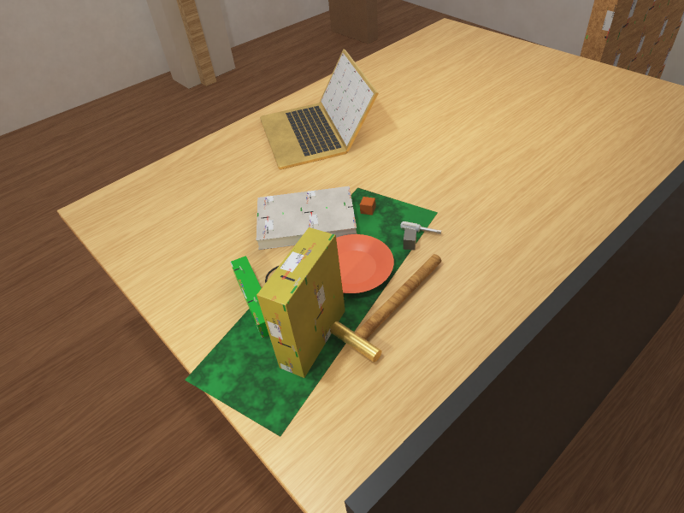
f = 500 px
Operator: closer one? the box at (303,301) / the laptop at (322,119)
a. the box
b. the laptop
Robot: a
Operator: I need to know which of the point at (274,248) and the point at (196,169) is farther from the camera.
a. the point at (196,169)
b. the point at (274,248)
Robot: a
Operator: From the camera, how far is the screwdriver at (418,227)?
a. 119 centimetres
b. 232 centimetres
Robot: a
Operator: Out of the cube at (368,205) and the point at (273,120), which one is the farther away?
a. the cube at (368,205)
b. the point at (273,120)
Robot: b
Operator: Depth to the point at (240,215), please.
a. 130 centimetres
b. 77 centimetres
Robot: a
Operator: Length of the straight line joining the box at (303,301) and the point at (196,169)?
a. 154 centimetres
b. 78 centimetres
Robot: b
